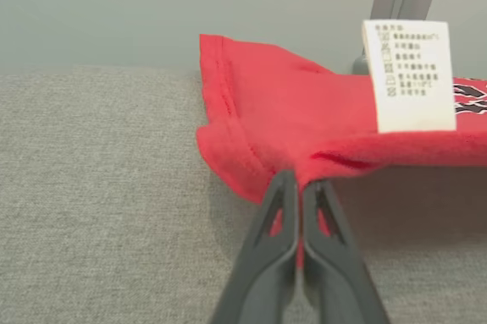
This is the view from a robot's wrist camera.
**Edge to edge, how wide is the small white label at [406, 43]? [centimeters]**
~2.1 centimeters

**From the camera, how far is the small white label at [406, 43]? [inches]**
~4.1 inches

